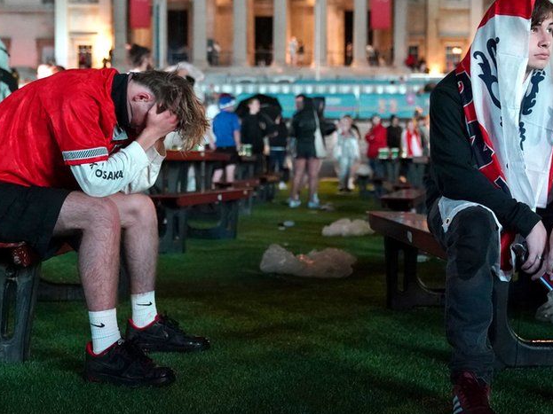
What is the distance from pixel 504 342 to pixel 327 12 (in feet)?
212

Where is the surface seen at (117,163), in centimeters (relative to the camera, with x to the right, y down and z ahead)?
(-63, -17, 388)

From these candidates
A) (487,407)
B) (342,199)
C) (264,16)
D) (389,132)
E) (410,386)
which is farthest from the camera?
(264,16)

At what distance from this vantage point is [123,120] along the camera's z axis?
4.04m

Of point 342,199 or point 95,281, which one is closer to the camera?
point 95,281

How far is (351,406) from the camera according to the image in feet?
11.5

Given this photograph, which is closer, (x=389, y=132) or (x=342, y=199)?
(x=342, y=199)

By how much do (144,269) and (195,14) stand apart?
59837 millimetres

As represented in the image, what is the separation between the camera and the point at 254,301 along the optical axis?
239 inches

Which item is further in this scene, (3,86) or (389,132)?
(389,132)

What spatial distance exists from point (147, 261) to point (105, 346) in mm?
569

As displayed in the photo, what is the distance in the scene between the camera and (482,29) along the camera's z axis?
3.60 meters

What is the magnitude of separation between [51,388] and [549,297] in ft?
9.32

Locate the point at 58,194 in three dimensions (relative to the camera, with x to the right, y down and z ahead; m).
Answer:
(-0.89, -0.05, 3.98)

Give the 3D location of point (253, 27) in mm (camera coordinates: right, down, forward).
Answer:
(-1583, -12336, 66415)

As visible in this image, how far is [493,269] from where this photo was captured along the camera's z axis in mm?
3398

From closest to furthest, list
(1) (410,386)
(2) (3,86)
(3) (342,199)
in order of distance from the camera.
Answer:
(1) (410,386), (2) (3,86), (3) (342,199)

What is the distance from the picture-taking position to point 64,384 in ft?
12.7

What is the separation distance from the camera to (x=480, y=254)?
10.9 feet

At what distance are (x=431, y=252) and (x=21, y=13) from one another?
66726 millimetres

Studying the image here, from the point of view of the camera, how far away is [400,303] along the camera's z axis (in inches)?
223

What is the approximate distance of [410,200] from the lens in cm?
761

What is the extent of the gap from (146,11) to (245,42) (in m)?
7.07
